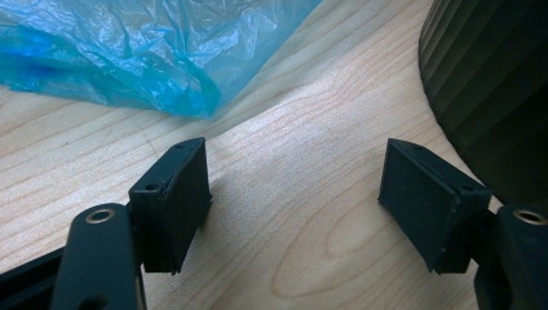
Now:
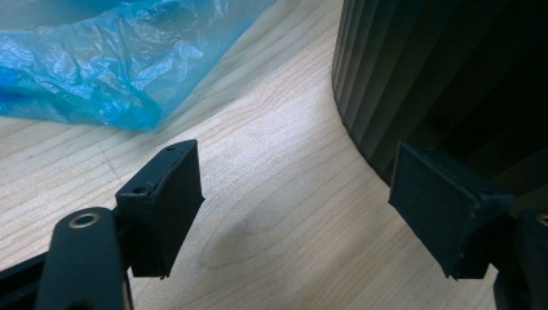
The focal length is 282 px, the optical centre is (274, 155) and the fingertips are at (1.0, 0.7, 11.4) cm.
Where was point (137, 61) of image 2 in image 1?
[197, 31]
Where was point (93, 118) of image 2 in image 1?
[139, 100]
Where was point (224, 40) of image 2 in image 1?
[299, 10]
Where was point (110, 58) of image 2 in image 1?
[164, 27]
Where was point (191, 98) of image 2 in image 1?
[253, 81]
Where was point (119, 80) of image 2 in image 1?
[176, 55]
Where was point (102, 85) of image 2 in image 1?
[156, 60]
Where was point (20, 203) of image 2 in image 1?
[54, 199]
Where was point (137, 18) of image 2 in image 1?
out of view
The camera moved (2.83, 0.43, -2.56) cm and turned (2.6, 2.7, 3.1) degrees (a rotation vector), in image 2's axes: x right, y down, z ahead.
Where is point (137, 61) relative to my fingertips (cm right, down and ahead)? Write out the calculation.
Same point in image 1: (197, 31)
Lens distortion: small
With the camera's turn undone = (197, 31) rotated by (-2.6, -2.7, -3.1) degrees = (178, 49)
Parallax in x = 178 - 137 = 41 px
Pixels from centre = 178 - 274 = -96 px
Depth = (focal length × move right - pixels from centre × move ahead) / parallax = (282 × 2.83 - (-96) × (-2.56)) / 41 = (798.06 - 245.76) / 41 = 552.3 / 41 = 13.5 cm
Right of the camera = (x - centre x) × depth / focal length = (137 - 274) × 13.5 / 282 = -6.6 cm
Down from the camera = (y - centre y) × depth / focal length = (61 - 155) × 13.5 / 282 = -4.5 cm
From the fingertips = (right, down, depth) - fingertips = (-6.6, -4.5, 13.5) - (1.0, 0.7, 11.4) = (-7.6, -5.2, 2.1) cm
Between the fingers? no
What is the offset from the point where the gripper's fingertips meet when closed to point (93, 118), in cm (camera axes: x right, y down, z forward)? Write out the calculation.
Same point in image 1: (139, 100)
Lens distortion: small
With the camera's turn undone = (139, 100) rotated by (-2.6, -2.7, -3.1) degrees = (121, 120)
Parallax in x = 121 - 93 = 28 px
Pixels from centre = 121 - 274 = -153 px
Depth = (focal length × move right - pixels from centre × move ahead) / parallax = (282 × 2.83 - (-153) × (-2.56)) / 28 = (798.06 - 391.68) / 28 = 406.38 / 28 = 14.5 cm
Right of the camera = (x - centre x) × depth / focal length = (93 - 274) × 14.5 / 282 = -9.3 cm
Down from the camera = (y - centre y) × depth / focal length = (118 - 155) × 14.5 / 282 = -1.9 cm
From the fingertips = (right, down, depth) - fingertips = (-9.3, -1.9, 14.5) - (1.0, 0.7, 11.4) = (-10.3, -2.6, 3.1) cm
Between the fingers? no
